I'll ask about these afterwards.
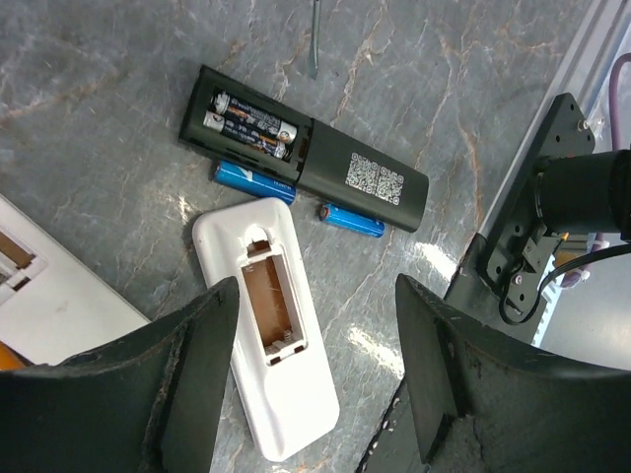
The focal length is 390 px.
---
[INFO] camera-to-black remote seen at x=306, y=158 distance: 20 cm
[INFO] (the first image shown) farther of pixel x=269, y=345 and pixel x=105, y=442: pixel x=269, y=345
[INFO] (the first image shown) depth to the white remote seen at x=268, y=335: 19 cm
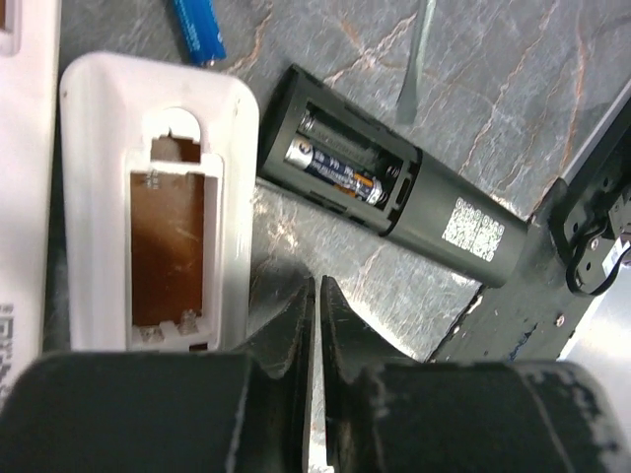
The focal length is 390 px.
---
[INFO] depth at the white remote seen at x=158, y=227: 10 cm
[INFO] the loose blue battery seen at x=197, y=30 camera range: 11 cm
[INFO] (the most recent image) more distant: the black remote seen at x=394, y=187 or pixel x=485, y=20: pixel x=485, y=20
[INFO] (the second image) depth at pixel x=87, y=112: 9 cm
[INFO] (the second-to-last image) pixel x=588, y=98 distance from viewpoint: 39 cm
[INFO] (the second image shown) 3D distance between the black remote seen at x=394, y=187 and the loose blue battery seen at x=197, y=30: 8 cm
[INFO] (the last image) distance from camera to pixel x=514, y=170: 21 cm
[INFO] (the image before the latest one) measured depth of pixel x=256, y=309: 19 cm
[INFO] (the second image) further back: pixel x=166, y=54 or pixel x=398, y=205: pixel x=398, y=205
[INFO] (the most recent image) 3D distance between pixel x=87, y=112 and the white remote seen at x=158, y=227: 3 cm
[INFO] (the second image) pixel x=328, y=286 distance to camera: 13 cm
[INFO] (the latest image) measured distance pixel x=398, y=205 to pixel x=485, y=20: 10 cm
